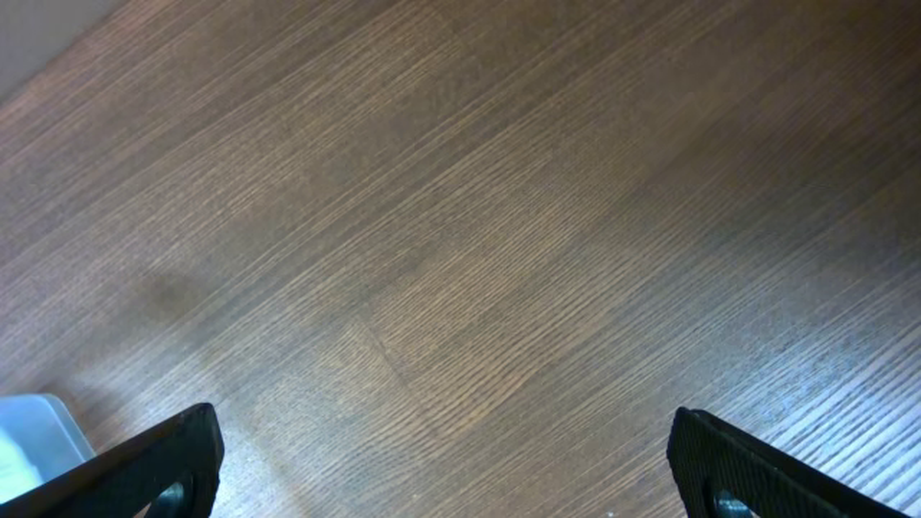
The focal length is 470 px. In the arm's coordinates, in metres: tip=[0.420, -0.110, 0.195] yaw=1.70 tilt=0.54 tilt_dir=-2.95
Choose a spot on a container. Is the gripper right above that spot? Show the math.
Container: at (29, 430)
Where the gripper would land: (469, 348)
Gap right in the picture ≈ -0.265 m
Gap up in the picture ≈ -0.051 m
Picture right, in the arm's axes = (cos(yaw), sin(yaw)) = (cos(1.70), sin(1.70)) = (-0.129, 0.992)
Picture up, in the arm's axes = (-sin(yaw), cos(yaw)) = (-0.992, -0.129)
Move = gap right × picture right + gap up × picture up = -0.265 × (-0.129, 0.992) + (-0.051) × (-0.992, -0.129) = (0.085, -0.256) m
Goal = tip + move = (0.420, -0.110) + (0.085, -0.256) = (0.505, -0.366) m
Length of the move = √(0.085² + (-0.256)²) = 0.270 m
Lined up (within 0.02 m)? 0.270 ≥ 0.02, so no
